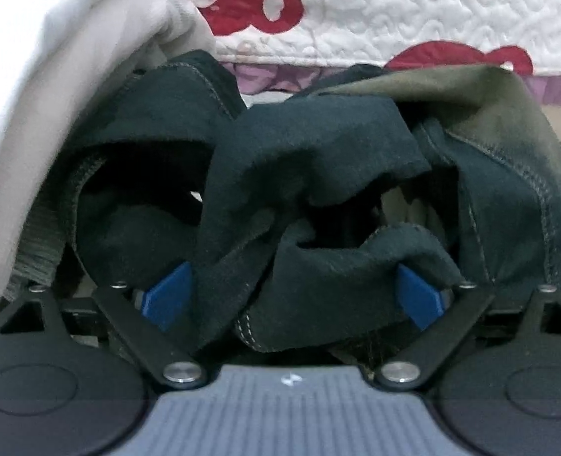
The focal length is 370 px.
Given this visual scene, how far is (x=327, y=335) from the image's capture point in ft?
0.55

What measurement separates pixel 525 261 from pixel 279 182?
158 millimetres

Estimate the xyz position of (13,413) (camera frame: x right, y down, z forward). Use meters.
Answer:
(-0.047, 0.035, 0.047)

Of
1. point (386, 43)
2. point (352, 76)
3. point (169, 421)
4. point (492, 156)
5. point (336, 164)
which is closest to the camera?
point (169, 421)

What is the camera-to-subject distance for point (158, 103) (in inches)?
7.54

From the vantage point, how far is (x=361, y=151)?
163 millimetres

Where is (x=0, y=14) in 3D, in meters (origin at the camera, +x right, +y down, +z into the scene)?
(-0.130, -0.091, 0.112)

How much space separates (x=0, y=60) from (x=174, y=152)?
0.332ft

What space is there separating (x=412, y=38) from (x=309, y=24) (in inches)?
5.13

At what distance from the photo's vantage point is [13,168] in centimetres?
12.2

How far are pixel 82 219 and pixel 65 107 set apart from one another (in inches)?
2.45

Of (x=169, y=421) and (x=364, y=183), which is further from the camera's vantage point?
(x=364, y=183)

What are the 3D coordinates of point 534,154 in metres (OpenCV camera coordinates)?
(0.163, -0.041, 0.194)

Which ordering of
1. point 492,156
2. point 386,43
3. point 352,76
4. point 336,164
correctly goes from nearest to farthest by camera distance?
1. point 336,164
2. point 492,156
3. point 352,76
4. point 386,43

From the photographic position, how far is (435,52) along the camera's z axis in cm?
38.8

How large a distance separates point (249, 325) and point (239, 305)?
0.035 feet

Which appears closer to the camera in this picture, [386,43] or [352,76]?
[352,76]

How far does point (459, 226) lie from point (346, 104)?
0.318 ft

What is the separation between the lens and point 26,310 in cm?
8.2

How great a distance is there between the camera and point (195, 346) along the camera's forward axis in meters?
0.17

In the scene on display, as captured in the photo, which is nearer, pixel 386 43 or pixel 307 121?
pixel 307 121

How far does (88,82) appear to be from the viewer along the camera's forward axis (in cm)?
16.9

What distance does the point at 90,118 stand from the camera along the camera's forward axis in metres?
0.18
